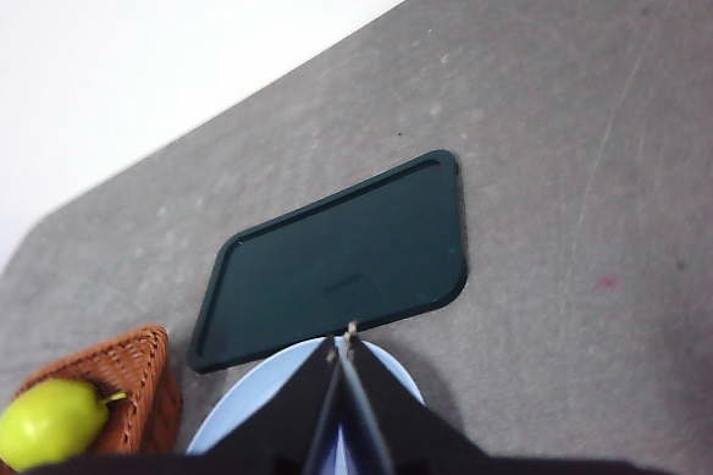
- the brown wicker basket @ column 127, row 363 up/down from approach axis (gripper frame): 20 cm down.
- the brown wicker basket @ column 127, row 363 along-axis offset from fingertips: 31 cm.
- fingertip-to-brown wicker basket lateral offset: 19 cm left.
